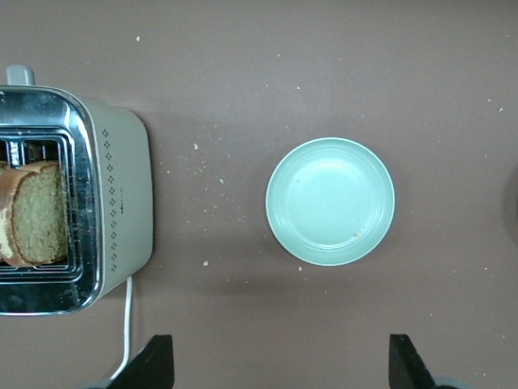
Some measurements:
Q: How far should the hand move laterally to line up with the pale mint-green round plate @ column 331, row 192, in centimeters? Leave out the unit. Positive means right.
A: +5.0
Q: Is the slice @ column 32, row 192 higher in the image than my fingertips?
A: yes
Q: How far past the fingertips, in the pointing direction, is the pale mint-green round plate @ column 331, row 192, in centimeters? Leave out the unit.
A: 42.1
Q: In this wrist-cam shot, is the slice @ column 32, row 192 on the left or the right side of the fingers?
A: left
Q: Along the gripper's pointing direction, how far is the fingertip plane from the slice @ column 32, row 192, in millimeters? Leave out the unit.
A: 202
